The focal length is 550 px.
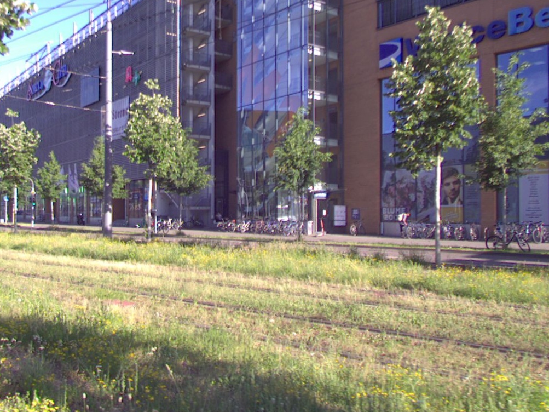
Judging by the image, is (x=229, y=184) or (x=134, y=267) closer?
(x=134, y=267)

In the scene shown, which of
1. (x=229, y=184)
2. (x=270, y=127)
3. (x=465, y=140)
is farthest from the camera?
(x=229, y=184)

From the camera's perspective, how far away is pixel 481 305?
1001cm

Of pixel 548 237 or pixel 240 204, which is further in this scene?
pixel 240 204

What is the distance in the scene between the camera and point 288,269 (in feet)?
46.2

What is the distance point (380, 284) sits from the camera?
40.1 feet

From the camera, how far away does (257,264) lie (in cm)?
1489

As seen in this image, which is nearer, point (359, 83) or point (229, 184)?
point (359, 83)

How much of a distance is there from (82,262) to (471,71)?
477 inches

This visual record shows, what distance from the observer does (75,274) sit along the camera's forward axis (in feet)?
44.9

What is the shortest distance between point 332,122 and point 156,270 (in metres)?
28.9

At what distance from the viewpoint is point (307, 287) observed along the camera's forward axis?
457 inches

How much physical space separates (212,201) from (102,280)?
36.8 meters

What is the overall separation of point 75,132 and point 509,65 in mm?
54006

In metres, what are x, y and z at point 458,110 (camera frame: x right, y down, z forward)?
(4.30, -2.23, 13.89)

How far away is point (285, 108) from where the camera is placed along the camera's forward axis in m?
40.2

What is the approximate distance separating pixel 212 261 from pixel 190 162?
68.1 ft

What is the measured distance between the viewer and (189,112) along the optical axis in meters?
49.3

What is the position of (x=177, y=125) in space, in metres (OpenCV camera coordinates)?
(-3.82, -3.08, 21.19)

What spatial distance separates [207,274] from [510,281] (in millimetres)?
6542

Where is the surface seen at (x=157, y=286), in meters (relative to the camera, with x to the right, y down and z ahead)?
(-2.52, 1.69, 11.60)

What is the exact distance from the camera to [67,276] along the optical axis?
12.9 m

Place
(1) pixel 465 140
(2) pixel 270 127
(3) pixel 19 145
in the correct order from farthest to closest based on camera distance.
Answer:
(2) pixel 270 127 > (3) pixel 19 145 > (1) pixel 465 140
